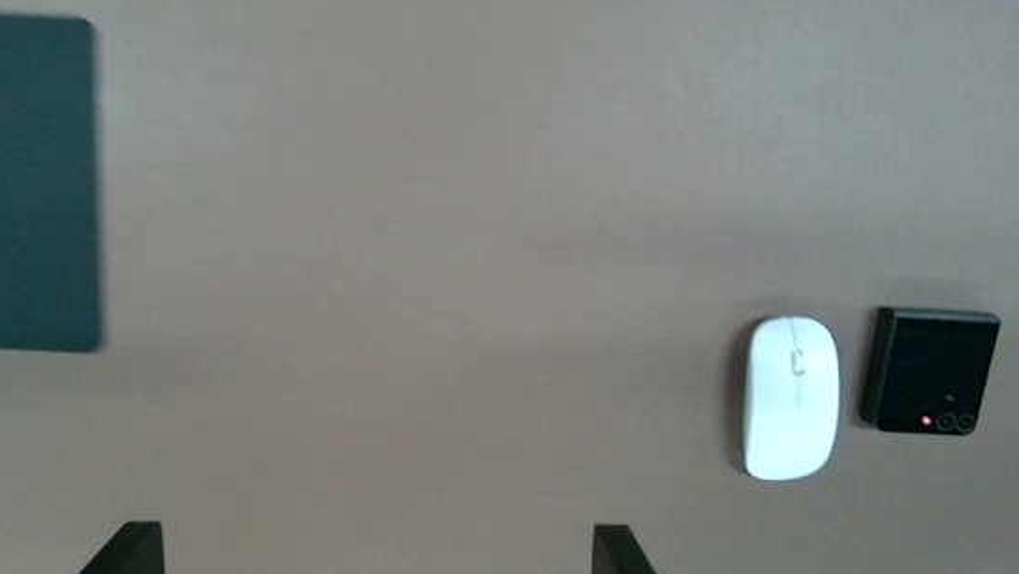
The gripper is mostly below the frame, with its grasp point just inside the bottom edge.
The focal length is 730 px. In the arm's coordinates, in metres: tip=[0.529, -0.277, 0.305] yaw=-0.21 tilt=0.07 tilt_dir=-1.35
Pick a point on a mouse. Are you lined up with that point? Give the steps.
Mouse: at (792, 394)
Going straight down, the gripper lands at: (392, 310)
Gap right in the image ≈ 0.255 m
Gap up in the image ≈ -0.058 m
Image right, in the arm's axes = (cos(yaw), sin(yaw)) = (cos(-0.21), sin(-0.21)) = (0.978, -0.208)
Image up, in the arm's axes = (-sin(yaw), cos(yaw)) = (0.208, 0.978)
Move = gap right * image right + gap up * image up = 0.255 * (0.978, -0.208) + (-0.058) * (0.208, 0.978) = (0.237, -0.110) m
Target = tip + move = (0.529, -0.277) + (0.237, -0.110) = (0.766, -0.387) m
Length of the move = sqrt(0.237^2 + (-0.110)^2) = 0.261 m
Lined up (within 0.02 m)? 0.261 >= 0.02, so no
